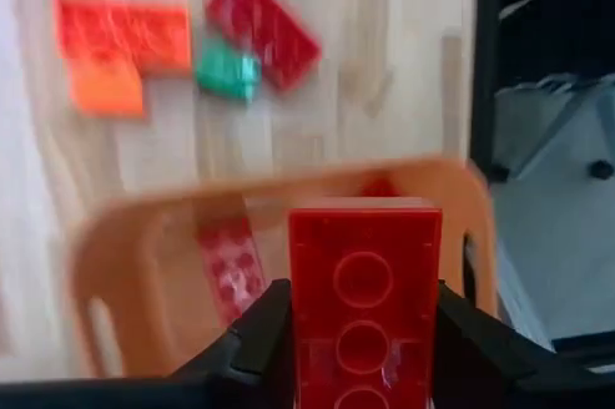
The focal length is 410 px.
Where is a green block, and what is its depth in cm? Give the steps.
Pixel: (228, 69)
Opposite edges: (200, 61), (260, 78)
Size in the image = √((260 − 200)² + (78 − 61)²) = 62 px
True size ≈ 3.2 cm
Depth = focal length × true size / size in the image = 410 × 3.2 / 62 = 21.2 cm
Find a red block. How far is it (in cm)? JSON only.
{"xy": [364, 241], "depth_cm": 8.0}
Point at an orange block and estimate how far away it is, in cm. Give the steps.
Pixel: (106, 80)
Opposite edges: (71, 90), (141, 87)
Size in the image = √((141 − 71)² + (90 − 87)²) = 70 px
True size ≈ 3.3 cm
Depth = focal length × true size / size in the image = 410 × 3.3 / 70 = 19.3 cm
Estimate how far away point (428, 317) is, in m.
0.09
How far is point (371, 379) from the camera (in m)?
0.09
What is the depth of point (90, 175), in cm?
23.3
